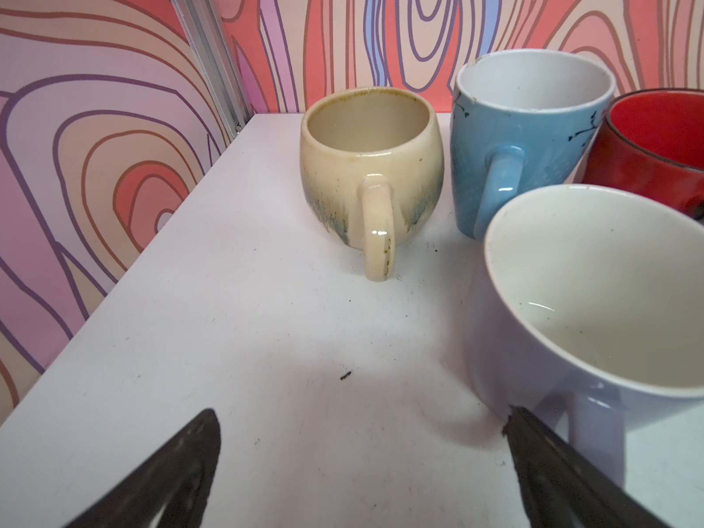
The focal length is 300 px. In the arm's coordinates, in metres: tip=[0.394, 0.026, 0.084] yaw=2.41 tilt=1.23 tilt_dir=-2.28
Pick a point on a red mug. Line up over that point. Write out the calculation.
Red mug: pixel (684, 147)
Where the gripper would land: (371, 477)
Offset right in the image ≈ 0.208 m
Offset up in the image ≈ 0.148 m
Image right, in the arm's axes = (cos(yaw), sin(yaw)) = (cos(2.41), sin(2.41)) = (-0.744, 0.668)
Image up, in the arm's axes = (-sin(yaw), cos(yaw)) = (-0.668, -0.744)
Move = offset right × image right + offset up × image up = 0.208 × (-0.744, 0.668) + 0.148 × (-0.668, -0.744) = (-0.254, 0.029) m
Target = tip + move = (0.394, 0.026) + (-0.254, 0.029) = (0.140, 0.055) m
Distance to move = √((-0.254)² + 0.029²) = 0.256 m
Lined up before moving (within 0.02 m)? 0.256 ≥ 0.02, so no
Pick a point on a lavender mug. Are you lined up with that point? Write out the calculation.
Lavender mug: pixel (588, 268)
Where the gripper would land: (371, 477)
Offset right in the image ≈ 0.116 m
Offset up in the image ≈ 0.072 m
Image right, in the arm's axes = (cos(yaw), sin(yaw)) = (cos(2.41), sin(2.41)) = (-0.744, 0.668)
Image up, in the arm's axes = (-sin(yaw), cos(yaw)) = (-0.668, -0.744)
Move = offset right × image right + offset up × image up = 0.116 × (-0.744, 0.668) + 0.072 × (-0.668, -0.744) = (-0.134, 0.024) m
Target = tip + move = (0.394, 0.026) + (-0.134, 0.024) = (0.260, 0.050) m
Distance to move = √((-0.134)² + 0.024²) = 0.136 m
Lined up (within 0.02 m)? 0.136 ≥ 0.02, so no
